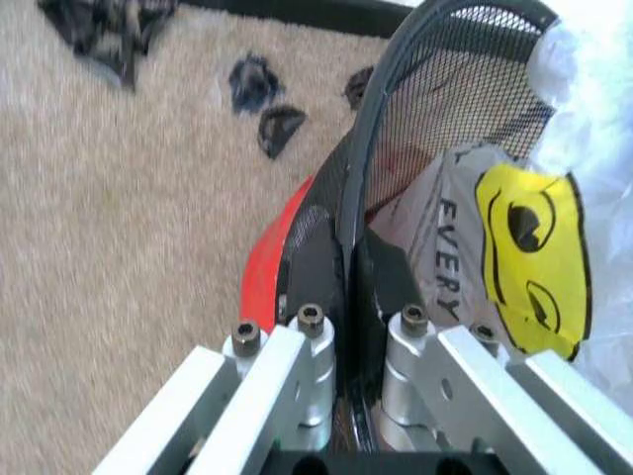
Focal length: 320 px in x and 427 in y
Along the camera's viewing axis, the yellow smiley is 16 cm out.
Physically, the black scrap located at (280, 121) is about 6 cm in length.
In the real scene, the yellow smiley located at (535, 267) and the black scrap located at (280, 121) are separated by 32 cm, point to point.
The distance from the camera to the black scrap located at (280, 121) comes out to 41 cm.
